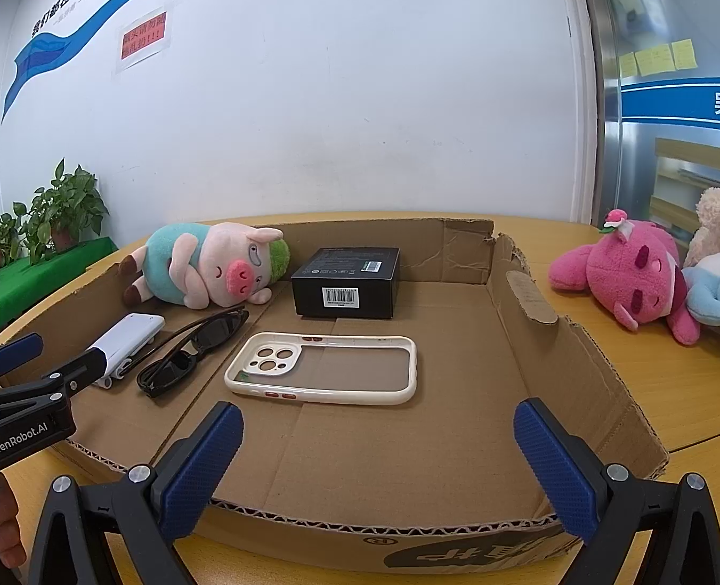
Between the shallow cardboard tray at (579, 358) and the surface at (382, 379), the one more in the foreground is the shallow cardboard tray at (579, 358).
